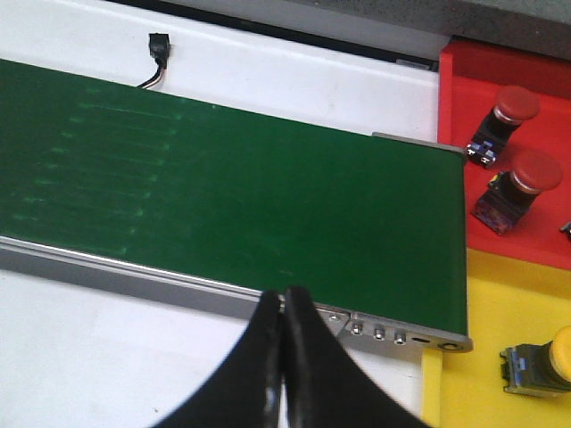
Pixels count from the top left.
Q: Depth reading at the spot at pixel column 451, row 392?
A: approx. 0.327 metres
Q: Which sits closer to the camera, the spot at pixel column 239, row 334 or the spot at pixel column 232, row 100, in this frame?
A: the spot at pixel column 239, row 334
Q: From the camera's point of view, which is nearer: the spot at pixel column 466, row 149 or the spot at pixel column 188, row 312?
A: the spot at pixel column 188, row 312
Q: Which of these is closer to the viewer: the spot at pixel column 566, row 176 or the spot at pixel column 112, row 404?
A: the spot at pixel column 112, row 404
